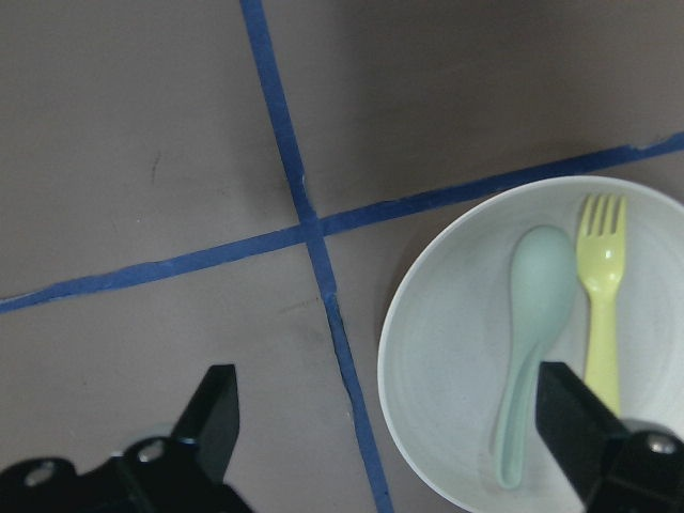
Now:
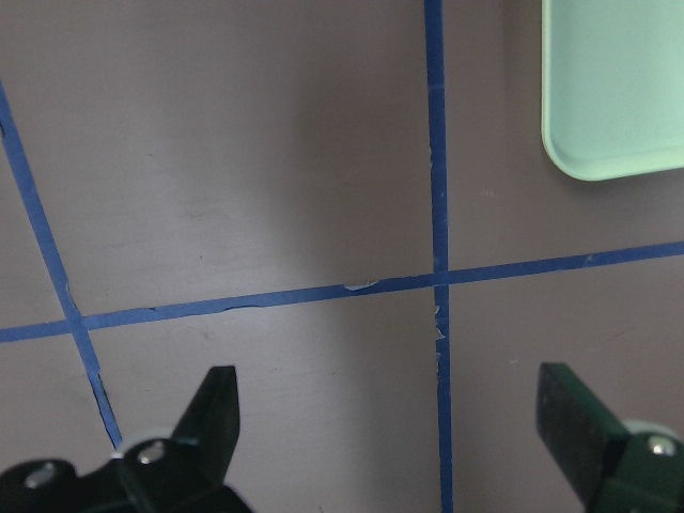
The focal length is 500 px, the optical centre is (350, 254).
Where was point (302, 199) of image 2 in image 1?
[578, 32]
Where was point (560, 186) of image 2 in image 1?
out of view
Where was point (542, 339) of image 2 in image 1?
out of view
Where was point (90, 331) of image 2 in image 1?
[325, 238]
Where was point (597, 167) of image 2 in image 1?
out of view
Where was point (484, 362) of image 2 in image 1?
out of view
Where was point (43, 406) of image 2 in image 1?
[267, 348]
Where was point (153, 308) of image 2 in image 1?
[401, 198]
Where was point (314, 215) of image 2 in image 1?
[592, 52]
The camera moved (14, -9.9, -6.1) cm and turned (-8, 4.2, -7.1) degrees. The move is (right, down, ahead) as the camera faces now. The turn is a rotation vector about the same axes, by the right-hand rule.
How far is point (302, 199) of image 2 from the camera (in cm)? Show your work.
In image 1: (578, 32)
Lens distortion: small
With the camera's turn undone = (578, 32) rotated by (8, -4.2, 7.1) degrees = (580, -18)
Parallax in x = 580 − 302 = 278 px
Pixels from centre = 580 − 350 = 230 px
Depth = (focal length × move right − pixels from centre × move ahead) ÷ parallax = (500 × 14 − 230 × (-6.1)) ÷ 278 = (7000 − (-1403)) ÷ 278 = 8403 ÷ 278 = 30.2 cm
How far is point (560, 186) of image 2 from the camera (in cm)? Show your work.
In image 1: out of view, so can't triangulate
Depth ≈ 31.3 cm
